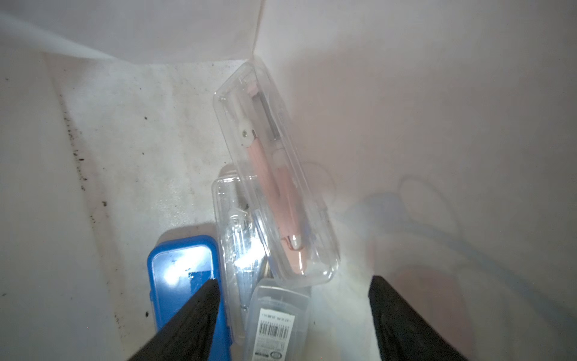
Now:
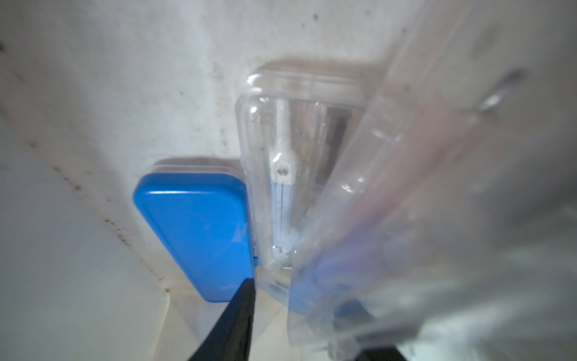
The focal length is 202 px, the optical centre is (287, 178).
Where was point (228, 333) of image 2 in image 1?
on the gripper
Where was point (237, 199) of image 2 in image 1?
moved
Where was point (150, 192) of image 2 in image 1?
moved
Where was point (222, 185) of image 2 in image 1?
moved
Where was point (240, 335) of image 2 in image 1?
on the gripper
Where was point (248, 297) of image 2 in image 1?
on the gripper
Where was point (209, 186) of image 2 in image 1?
moved
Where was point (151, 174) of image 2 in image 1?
moved
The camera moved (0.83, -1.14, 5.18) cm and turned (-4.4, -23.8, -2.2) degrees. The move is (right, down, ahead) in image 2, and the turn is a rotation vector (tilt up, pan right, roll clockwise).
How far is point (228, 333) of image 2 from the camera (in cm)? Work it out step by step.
Same point in image 1: it moves with the camera, so can't triangulate
Depth by eye: about 6.6 cm
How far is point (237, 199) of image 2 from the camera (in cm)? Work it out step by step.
Same point in image 1: it moved, so can't triangulate
Depth by eye: about 10.0 cm
